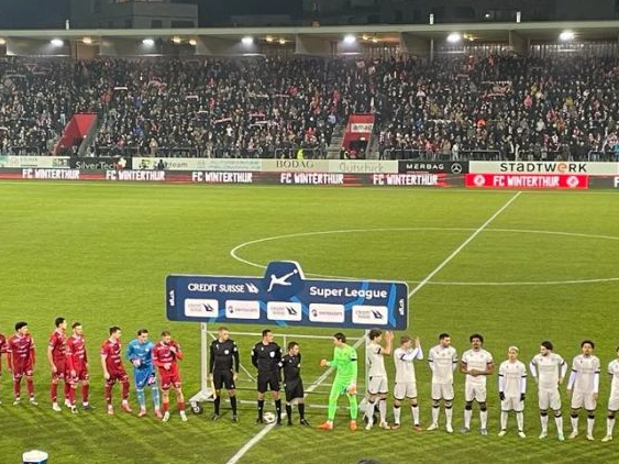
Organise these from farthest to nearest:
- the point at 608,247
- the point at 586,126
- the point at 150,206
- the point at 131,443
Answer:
1. the point at 586,126
2. the point at 150,206
3. the point at 608,247
4. the point at 131,443

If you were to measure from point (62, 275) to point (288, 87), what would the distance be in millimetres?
40909

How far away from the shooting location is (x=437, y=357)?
16218mm

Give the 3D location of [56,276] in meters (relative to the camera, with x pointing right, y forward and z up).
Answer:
(-6.67, 28.58, -1.17)

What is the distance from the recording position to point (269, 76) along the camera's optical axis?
226ft

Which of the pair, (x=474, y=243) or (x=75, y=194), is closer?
(x=474, y=243)

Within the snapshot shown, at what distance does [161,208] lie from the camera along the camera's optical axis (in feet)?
149

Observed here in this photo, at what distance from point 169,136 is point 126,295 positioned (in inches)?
1590

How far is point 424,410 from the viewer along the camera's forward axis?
17.3 m

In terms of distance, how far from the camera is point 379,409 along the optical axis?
54.3ft

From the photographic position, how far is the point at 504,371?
1588 cm

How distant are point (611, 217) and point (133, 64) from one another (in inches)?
1539

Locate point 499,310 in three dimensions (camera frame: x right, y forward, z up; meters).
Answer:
(4.20, 24.29, -1.74)

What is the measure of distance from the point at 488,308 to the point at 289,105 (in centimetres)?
4333

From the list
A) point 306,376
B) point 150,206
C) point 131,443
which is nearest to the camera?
point 131,443

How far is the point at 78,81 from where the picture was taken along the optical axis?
71.0 meters

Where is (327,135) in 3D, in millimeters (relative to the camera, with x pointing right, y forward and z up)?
(1011, 63392, 5568)

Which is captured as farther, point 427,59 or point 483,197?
point 427,59

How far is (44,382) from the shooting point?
1911 cm

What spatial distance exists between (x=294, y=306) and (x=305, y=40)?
166ft

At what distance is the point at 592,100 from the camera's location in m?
61.4

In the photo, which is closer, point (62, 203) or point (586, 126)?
point (62, 203)

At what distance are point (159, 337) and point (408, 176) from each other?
1450 inches
